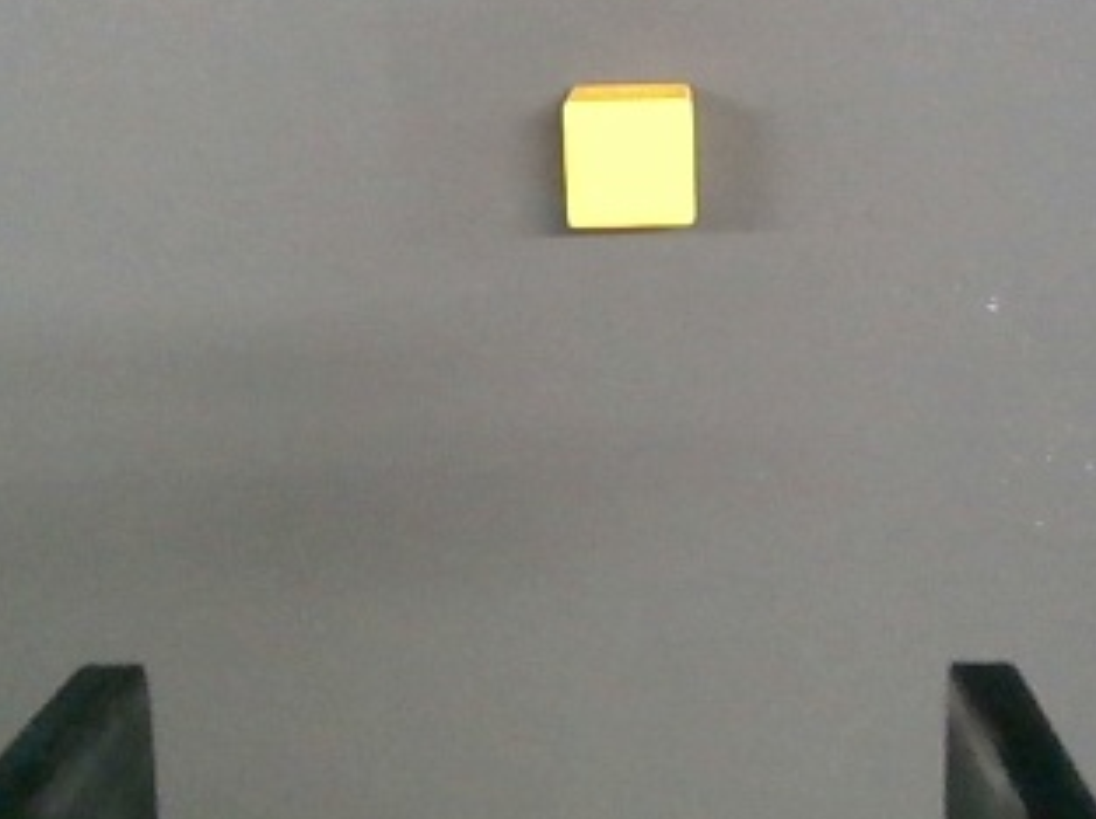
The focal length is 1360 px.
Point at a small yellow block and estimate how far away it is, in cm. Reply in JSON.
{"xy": [628, 131], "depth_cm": 52.1}
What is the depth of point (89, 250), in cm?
59.4
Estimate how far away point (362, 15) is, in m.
0.568
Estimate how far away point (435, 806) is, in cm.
64.6
